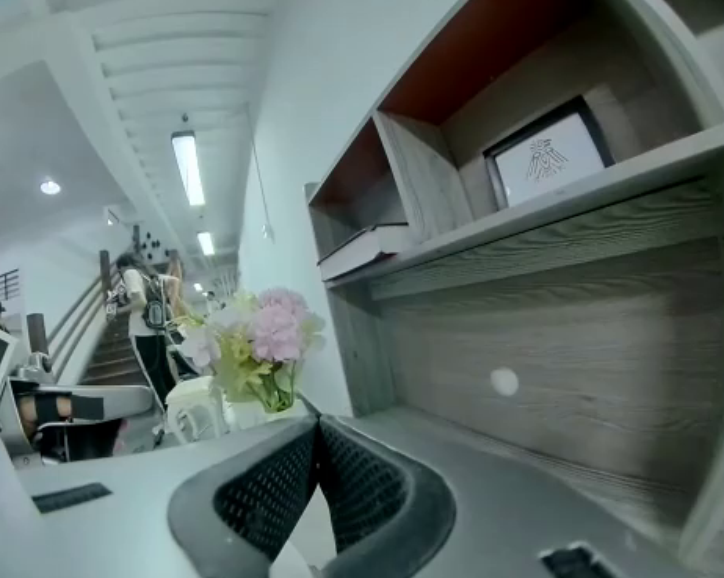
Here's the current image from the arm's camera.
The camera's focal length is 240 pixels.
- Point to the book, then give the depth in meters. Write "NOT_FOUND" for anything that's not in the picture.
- column 369, row 245, 0.354 metres
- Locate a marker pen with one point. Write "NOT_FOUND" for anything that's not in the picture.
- NOT_FOUND
